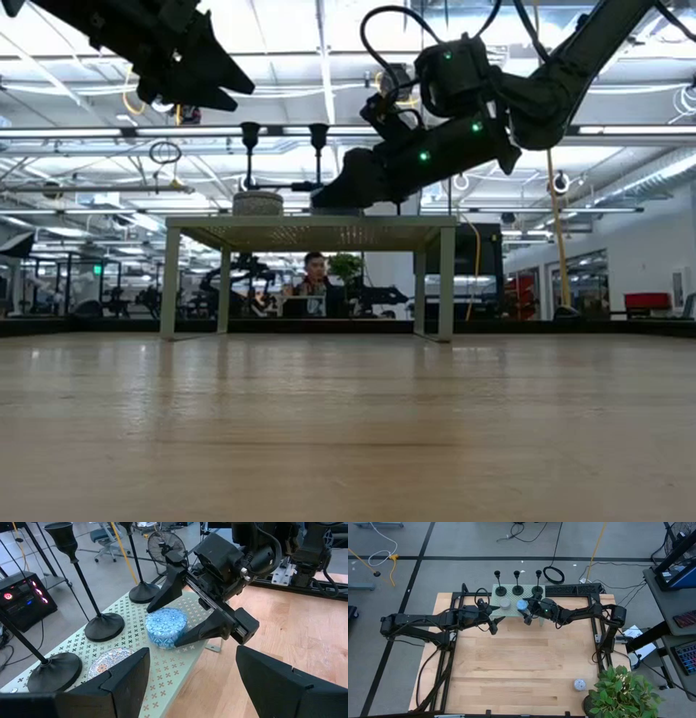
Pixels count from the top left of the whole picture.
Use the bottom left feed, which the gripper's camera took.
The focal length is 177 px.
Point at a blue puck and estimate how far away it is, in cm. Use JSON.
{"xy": [166, 627], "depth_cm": 24.5}
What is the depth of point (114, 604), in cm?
36.9
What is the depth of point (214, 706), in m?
0.328
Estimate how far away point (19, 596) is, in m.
1.799
